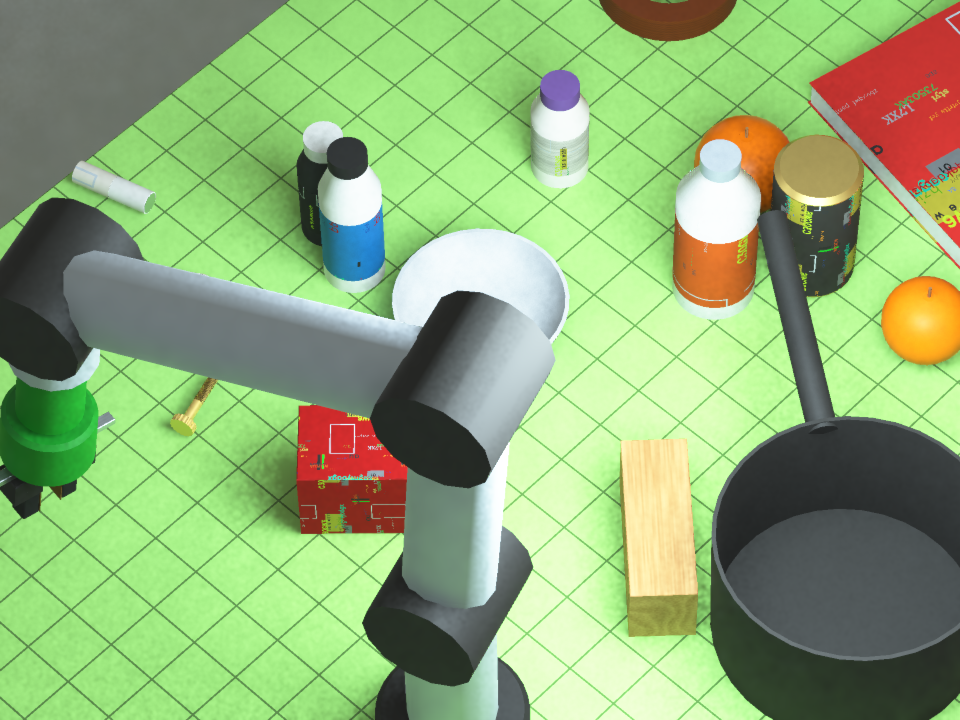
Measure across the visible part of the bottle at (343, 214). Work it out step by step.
Actual size ~ 4.6 cm
Edges: (320, 216), (382, 213)
Size in the image = sqrt((382 - 320)**2 + (216 - 213)**2) = 62 px
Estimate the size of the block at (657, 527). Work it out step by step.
Actual size ~ 14.2 cm
Edges: (652, 440), (664, 635)
Size in the image = sqrt((664 - 652)**2 + (635 - 440)**2) = 195 px
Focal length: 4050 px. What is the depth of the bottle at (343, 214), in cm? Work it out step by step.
Distance = focal length * actual size / size in the image = 4050 * 4.6 / 62 = 300.5 cm
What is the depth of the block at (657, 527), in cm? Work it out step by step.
Distance = focal length * actual size / size in the image = 4050 * 14.2 / 195 = 294.9 cm
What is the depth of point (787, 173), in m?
2.969
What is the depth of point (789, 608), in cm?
289.4
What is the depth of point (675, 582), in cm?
284.7
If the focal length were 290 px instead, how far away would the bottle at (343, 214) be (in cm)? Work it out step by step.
Distance = focal length * actual size / size in the image = 290 * 4.6 / 62 = 21.5 cm
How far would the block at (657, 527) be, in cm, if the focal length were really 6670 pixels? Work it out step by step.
Distance = focal length * actual size / size in the image = 6670 * 14.2 / 195 = 485.7 cm
